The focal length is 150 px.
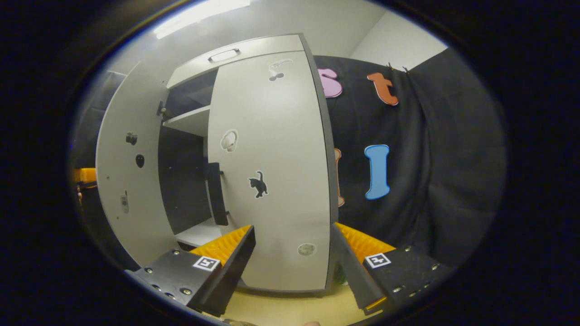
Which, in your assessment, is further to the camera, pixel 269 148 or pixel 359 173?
pixel 359 173

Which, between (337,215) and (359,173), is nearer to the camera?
(337,215)

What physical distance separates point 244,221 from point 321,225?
164 millimetres

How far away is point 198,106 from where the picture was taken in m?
0.48

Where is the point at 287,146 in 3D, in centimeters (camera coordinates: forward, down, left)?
(27.3, -4.3, 0.6)

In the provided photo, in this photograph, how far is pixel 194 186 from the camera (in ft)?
1.54

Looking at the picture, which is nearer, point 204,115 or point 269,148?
point 269,148

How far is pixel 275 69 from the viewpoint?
27.5 centimetres

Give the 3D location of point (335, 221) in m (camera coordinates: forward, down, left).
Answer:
(0.265, 0.128, -0.090)

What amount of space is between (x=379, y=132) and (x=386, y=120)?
94 mm

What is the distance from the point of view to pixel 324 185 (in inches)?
10.58

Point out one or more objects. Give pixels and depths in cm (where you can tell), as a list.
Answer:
- sticker-decorated grey cabinet (271, 158): 27.6 cm
- wooden worktop (290, 310)

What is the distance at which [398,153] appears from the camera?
59.0 cm

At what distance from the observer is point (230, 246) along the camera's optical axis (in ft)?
0.32

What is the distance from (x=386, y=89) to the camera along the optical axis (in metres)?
0.57

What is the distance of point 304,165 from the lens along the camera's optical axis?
271 mm

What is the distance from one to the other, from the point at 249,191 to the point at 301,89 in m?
0.27

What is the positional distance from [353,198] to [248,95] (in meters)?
0.62
